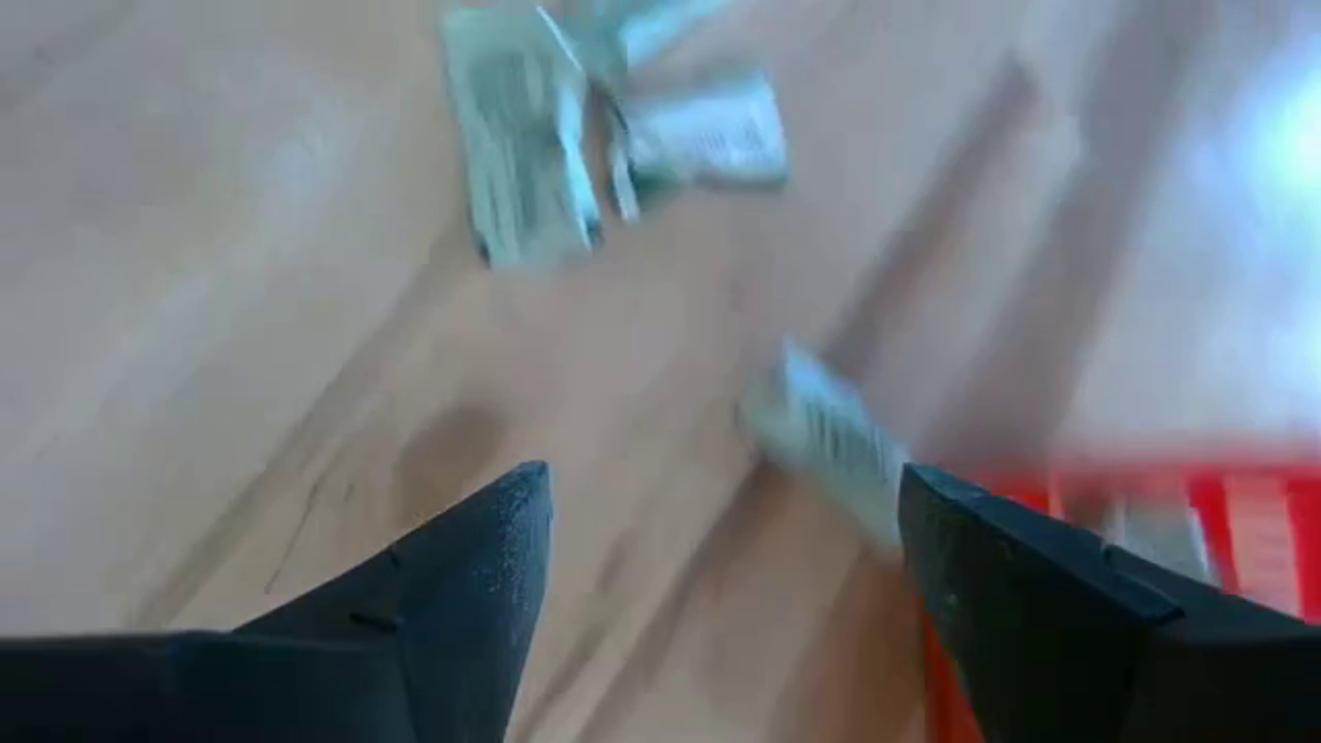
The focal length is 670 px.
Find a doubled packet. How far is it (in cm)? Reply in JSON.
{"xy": [517, 71], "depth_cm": 16.2}
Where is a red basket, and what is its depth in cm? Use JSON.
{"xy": [1253, 498], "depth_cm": 19.8}
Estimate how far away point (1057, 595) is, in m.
0.070
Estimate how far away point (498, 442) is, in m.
0.162
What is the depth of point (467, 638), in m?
0.073
